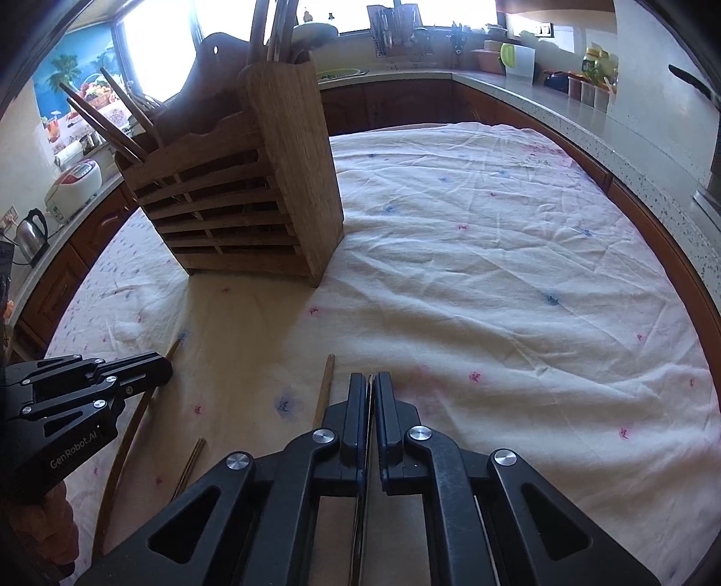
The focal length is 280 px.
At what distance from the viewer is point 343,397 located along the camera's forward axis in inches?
5.09

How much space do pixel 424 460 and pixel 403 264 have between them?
0.13 m

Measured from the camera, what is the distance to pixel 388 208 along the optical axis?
22.1 centimetres

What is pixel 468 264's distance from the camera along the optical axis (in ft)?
0.56

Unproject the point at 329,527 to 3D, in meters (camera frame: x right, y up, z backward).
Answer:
(-0.016, -0.093, -0.091)

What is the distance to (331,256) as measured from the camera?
19.4cm

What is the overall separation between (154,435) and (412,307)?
181 millimetres

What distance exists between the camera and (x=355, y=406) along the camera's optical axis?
0.09 metres

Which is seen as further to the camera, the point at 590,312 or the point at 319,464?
the point at 590,312

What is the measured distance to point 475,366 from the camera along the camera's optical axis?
0.419 ft

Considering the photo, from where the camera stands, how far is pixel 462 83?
67.2 cm

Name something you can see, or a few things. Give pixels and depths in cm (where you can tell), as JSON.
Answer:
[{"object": "brown wooden chopstick", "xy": [325, 388], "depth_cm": 13.3}, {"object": "holder", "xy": [251, 203], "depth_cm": 13.4}, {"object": "thin dark chopstick", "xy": [367, 451]}, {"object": "kettle", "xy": [29, 233]}]

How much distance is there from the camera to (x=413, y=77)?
78.4 cm

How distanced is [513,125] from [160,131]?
0.63 m

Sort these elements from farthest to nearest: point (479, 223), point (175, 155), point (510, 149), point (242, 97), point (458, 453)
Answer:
point (510, 149) → point (479, 223) → point (175, 155) → point (242, 97) → point (458, 453)

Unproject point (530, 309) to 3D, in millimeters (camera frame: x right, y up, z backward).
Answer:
(96, 0, -142)

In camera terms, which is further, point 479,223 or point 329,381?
point 479,223

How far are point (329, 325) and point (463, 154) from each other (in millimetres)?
266
